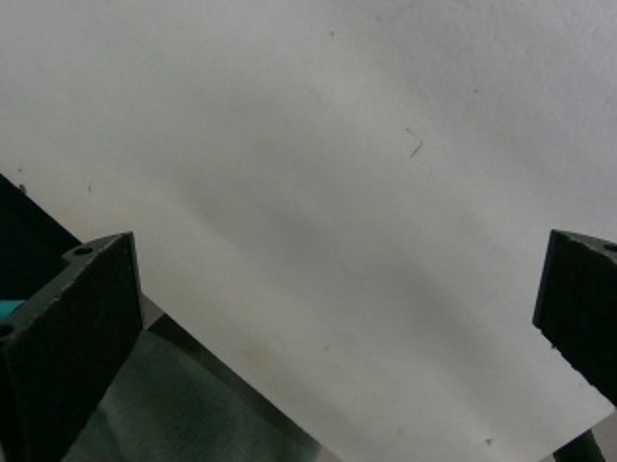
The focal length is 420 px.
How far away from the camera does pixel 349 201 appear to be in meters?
0.127

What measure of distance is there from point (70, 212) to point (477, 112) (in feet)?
0.431

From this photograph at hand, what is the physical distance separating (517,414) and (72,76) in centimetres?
17.7

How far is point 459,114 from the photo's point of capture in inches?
4.66

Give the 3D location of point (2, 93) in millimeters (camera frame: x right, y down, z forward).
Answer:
(-100, -45, 132)

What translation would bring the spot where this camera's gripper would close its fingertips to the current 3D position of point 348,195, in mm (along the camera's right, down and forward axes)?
(7, -17, 14)

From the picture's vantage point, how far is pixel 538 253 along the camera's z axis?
0.124 metres

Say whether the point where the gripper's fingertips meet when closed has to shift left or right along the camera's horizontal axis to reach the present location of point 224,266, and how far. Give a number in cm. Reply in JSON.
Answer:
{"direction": "left", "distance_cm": 3.2}

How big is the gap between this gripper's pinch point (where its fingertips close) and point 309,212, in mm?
20

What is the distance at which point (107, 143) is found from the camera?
0.431 ft

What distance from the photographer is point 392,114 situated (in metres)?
0.120

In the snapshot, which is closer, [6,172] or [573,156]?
[573,156]

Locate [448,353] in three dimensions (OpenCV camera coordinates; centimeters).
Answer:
(4.4, 3.8, 13.3)

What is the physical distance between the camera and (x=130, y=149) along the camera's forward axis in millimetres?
131

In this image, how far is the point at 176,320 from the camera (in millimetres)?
142

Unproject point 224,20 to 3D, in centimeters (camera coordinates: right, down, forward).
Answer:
(-2.4, -6.1, 12.0)

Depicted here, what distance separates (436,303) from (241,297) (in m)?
0.061

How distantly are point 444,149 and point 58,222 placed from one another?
0.127 meters

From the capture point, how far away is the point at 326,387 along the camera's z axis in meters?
0.140

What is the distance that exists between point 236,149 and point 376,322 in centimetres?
7.0

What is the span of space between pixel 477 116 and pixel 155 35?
97mm

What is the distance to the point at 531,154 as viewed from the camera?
0.119 metres

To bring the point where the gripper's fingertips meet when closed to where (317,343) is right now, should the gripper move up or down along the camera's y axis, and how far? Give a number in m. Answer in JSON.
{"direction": "down", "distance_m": 0.030}
